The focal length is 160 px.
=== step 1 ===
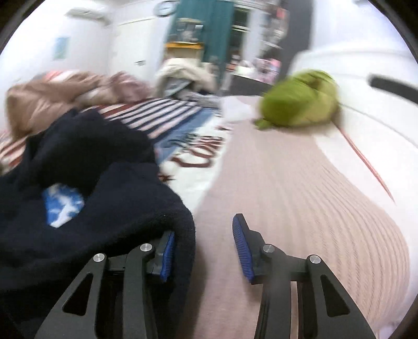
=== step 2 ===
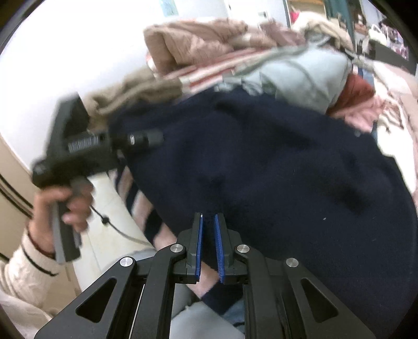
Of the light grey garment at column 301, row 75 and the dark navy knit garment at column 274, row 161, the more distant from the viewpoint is the light grey garment.
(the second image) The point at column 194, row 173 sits 15.8 cm from the camera.
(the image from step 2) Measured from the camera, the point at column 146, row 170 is 17.0 cm away.
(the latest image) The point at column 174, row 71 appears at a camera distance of 62.9 cm.
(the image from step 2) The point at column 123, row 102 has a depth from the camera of 25.9 cm.
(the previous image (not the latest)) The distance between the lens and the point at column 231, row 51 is 216.6 cm.
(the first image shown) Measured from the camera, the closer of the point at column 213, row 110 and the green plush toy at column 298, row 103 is the green plush toy at column 298, row 103.
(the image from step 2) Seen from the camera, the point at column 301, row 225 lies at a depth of 10.7 cm.
